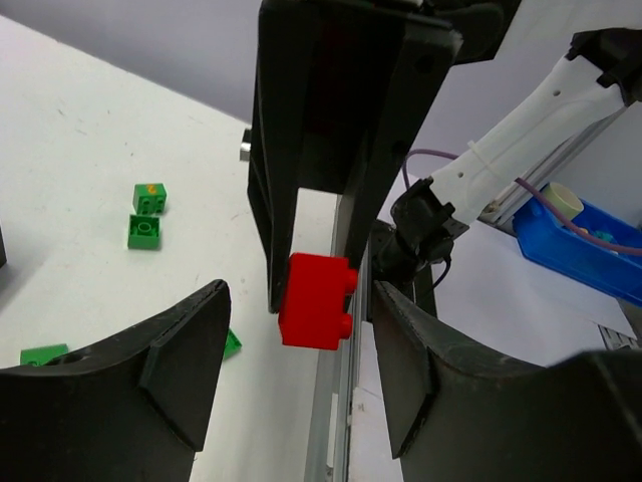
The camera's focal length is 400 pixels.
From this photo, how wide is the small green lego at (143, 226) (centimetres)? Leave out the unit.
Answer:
3.2
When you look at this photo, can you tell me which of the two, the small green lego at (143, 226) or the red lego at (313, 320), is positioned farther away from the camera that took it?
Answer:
small green lego
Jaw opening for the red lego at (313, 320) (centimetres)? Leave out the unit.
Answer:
2.1
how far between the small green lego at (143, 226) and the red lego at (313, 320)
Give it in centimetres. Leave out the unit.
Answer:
36.0
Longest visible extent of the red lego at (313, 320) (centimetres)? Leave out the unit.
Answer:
3.1
